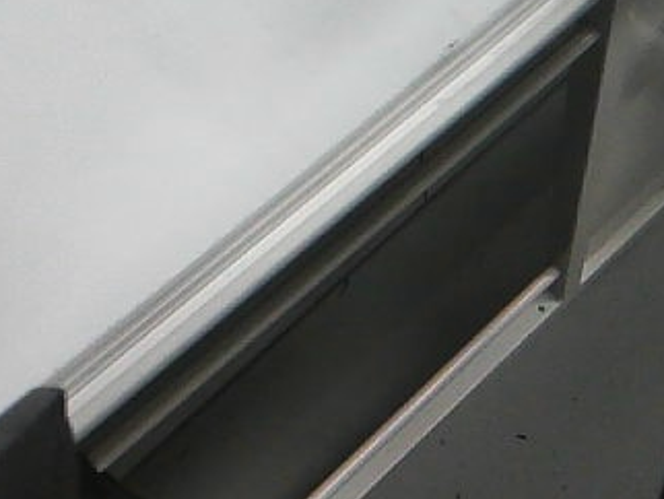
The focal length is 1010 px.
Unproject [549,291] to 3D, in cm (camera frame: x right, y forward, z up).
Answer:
(15.3, 71.1, -3.0)

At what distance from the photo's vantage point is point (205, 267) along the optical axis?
29.8cm

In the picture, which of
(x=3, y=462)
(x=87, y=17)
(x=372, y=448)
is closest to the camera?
(x=3, y=462)

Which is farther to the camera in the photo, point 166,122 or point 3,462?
point 166,122

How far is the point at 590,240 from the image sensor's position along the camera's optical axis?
70.5 centimetres

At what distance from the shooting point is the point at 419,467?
1119 millimetres

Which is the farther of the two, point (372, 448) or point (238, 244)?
point (372, 448)

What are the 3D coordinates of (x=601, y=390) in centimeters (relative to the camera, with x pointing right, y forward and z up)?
(29.8, 113.1, -15.6)

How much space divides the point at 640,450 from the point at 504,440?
0.473ft

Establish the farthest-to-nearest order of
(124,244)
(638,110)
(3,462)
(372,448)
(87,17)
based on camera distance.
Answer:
(372,448) → (638,110) → (124,244) → (87,17) → (3,462)

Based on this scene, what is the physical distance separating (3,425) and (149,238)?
0.614 feet

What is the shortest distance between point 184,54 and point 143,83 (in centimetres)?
1.4

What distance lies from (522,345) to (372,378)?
0.414 m

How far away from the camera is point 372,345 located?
114.6 centimetres

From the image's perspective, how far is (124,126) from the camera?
27.3cm

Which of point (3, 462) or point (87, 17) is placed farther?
point (87, 17)

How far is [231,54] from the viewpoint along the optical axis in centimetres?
28.2

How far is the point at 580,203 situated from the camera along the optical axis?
0.598 meters

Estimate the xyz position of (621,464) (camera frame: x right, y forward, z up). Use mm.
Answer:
(309, 1094, -228)

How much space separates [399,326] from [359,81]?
2.839 ft

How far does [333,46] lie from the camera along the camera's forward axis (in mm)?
297

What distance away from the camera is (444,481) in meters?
1.109

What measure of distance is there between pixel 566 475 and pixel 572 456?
21mm
